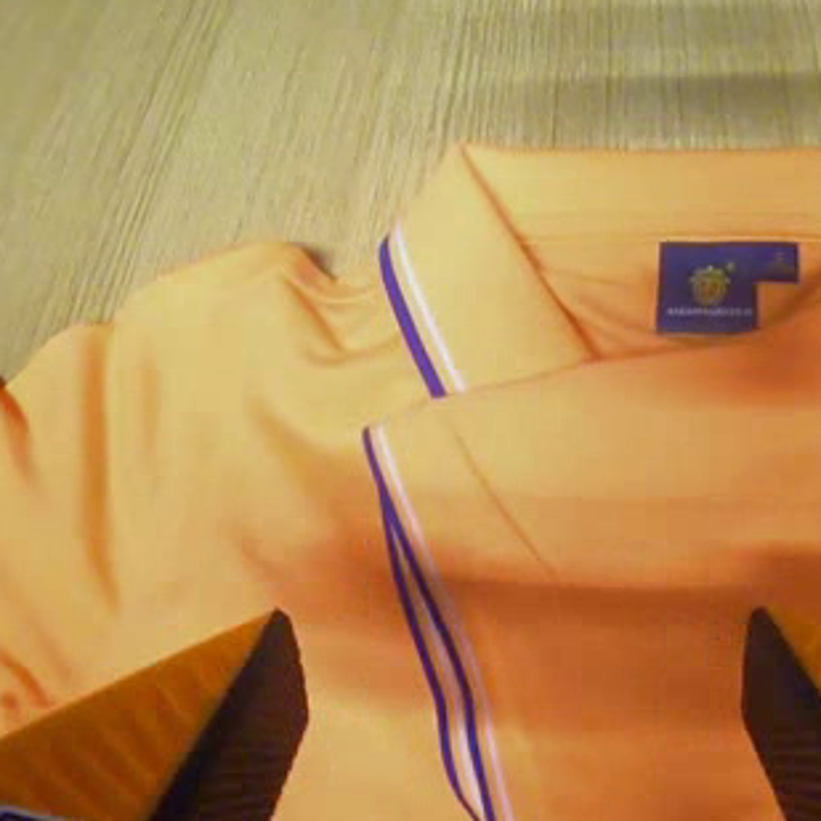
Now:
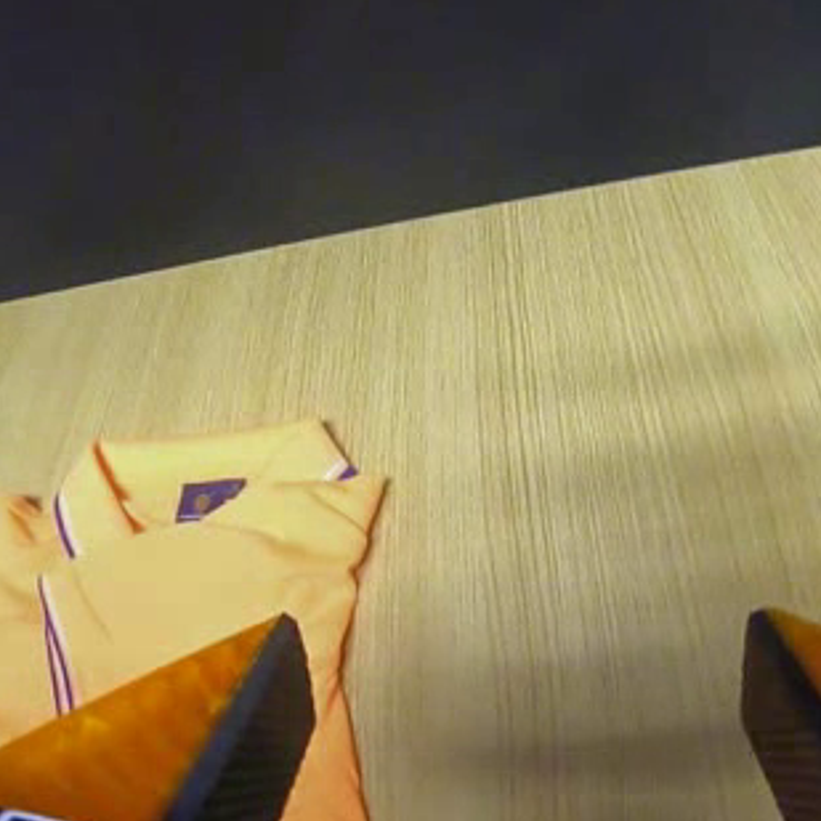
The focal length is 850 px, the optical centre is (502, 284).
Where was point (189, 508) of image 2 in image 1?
[682, 299]
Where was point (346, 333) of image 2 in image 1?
out of view
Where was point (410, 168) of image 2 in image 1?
out of view
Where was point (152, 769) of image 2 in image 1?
on the gripper
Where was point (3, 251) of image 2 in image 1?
out of view
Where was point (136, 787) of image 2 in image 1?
on the gripper
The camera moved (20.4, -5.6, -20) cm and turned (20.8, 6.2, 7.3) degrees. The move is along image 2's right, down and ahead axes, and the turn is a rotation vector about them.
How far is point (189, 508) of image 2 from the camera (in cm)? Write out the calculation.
Same point in image 1: (682, 299)
Lens distortion: too large to triangulate
Depth by eye: about 42.5 cm
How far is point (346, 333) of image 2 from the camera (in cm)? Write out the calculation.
Same point in image 1: out of view, so can't triangulate
Depth by eye: about 50.8 cm
